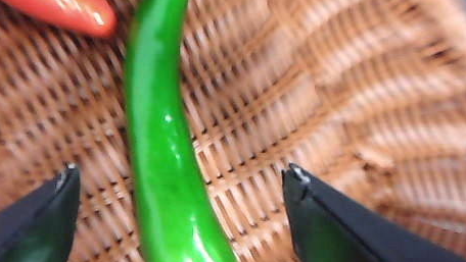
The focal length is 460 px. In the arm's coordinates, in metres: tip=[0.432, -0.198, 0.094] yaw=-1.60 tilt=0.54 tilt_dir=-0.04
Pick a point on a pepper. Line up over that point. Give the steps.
Pepper: at (171, 190)
Going straight down, the gripper lands at: (185, 192)
Offset right in the image ≈ -0.005 m
Offset up in the image ≈ 0.001 m
Image right, in the arm's axes = (cos(yaw), sin(yaw)) = (cos(-1.60), sin(-1.60)) = (-0.029, -1.000)
Image up, in the arm's axes = (-sin(yaw), cos(yaw)) = (1.000, -0.029)
Move = offset right × image right + offset up × image up = -0.005 × (-0.029, -1.000) + 0.001 × (1.000, -0.029) = (0.001, 0.005) m
New position = tip + move = (0.432, -0.198) + (0.001, 0.005) = (0.433, -0.193) m
Length of the move = √(0.001² + 0.005²) = 0.005 m
Lined up to begin with (within 0.02 m)? 0.005 < 0.02, so yes
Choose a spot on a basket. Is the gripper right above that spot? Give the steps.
Basket: at (339, 98)
Going straight down, the gripper lands at: (185, 192)
Offset right in the image ≈ 0.065 m
Offset up in the image ≈ 0.038 m
Image right, in the arm's axes = (cos(yaw), sin(yaw)) = (cos(-1.60), sin(-1.60)) = (-0.029, -1.000)
Image up, in the arm's axes = (-sin(yaw), cos(yaw)) = (1.000, -0.029)
Move = offset right × image right + offset up × image up = 0.065 × (-0.029, -1.000) + 0.038 × (1.000, -0.029) = (0.036, -0.066) m
New position = tip + move = (0.432, -0.198) + (0.036, -0.066) = (0.468, -0.264) m
Length of the move = √(0.036² + (-0.066)²) = 0.075 m
Lined up (within 0.02 m)? 0.075 ≥ 0.02, so no
